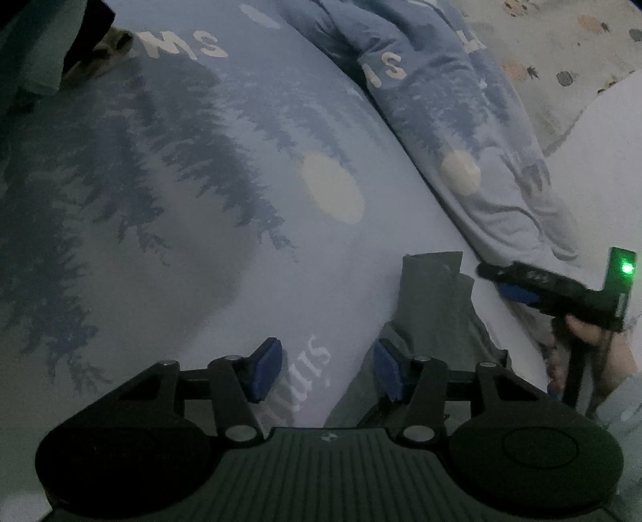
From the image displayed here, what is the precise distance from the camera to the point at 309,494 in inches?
1.64

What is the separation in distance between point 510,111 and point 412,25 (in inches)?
11.82

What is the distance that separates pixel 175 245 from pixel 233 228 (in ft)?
0.130

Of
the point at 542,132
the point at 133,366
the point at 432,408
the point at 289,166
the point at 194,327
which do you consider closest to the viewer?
the point at 432,408

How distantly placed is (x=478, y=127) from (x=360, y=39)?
24.9 centimetres

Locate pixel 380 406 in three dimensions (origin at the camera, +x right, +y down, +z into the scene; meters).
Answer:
(0.036, 0.092, 0.185)

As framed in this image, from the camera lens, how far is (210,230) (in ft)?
0.517

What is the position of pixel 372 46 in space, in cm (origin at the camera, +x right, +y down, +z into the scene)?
(7.7, -36.9, 40.1)

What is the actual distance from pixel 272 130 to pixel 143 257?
165 millimetres

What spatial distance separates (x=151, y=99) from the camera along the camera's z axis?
0.161 metres

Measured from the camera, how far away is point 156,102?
0.534 ft

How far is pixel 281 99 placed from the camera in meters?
0.273

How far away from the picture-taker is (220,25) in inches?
10.64

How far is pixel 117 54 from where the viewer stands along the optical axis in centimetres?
14.8

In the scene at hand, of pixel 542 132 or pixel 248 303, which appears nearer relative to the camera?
pixel 248 303

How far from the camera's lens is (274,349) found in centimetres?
12.8

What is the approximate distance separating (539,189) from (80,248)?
780 millimetres

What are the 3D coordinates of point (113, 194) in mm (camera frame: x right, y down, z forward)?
(-108, -38, 123)

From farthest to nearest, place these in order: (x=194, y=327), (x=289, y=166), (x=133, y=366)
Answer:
(x=289, y=166) → (x=194, y=327) → (x=133, y=366)

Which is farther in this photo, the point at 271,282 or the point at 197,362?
the point at 271,282

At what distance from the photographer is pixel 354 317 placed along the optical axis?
0.689 feet

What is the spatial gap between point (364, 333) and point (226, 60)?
290 mm

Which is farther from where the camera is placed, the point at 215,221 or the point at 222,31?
the point at 222,31
